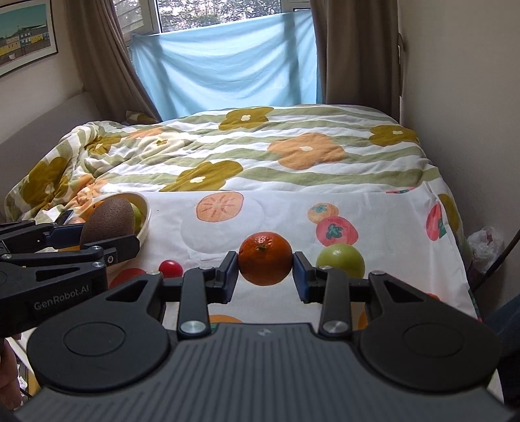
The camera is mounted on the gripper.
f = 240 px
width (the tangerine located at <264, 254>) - 31 millimeters.
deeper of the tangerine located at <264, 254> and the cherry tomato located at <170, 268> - The cherry tomato.
